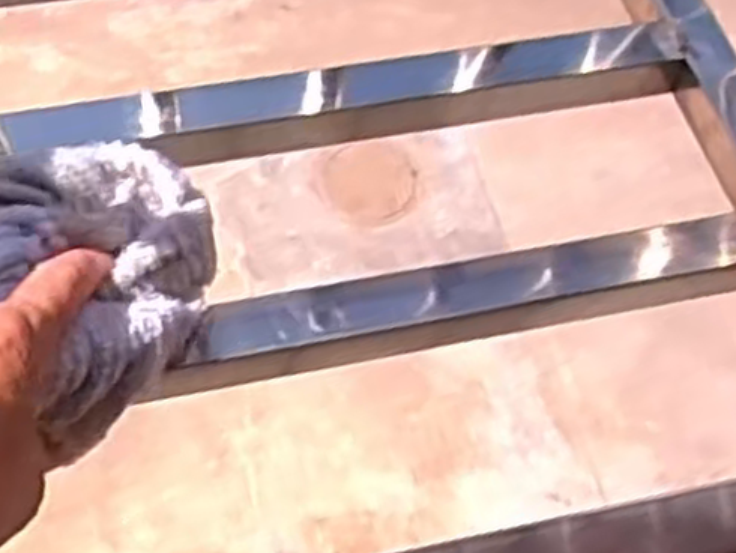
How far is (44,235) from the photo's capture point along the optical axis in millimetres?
377

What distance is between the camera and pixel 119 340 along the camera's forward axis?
1.205ft

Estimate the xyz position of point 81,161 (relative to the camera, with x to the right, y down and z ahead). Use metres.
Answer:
(-0.108, -0.044, 0.406)

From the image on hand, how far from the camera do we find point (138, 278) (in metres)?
0.389

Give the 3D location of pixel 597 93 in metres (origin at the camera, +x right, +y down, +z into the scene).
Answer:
(0.115, -0.092, 0.547)

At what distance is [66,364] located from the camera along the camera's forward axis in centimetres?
35.2

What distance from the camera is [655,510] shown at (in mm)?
384

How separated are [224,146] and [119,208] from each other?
15.28 inches

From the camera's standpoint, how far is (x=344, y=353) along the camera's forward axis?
0.405m

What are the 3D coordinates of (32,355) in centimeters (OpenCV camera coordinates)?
(-10.1, 2.3, 32.4)

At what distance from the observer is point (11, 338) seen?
1.052 feet

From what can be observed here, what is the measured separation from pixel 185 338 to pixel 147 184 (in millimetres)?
66

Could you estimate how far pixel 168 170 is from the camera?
422 millimetres

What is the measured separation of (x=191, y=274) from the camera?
1.333ft
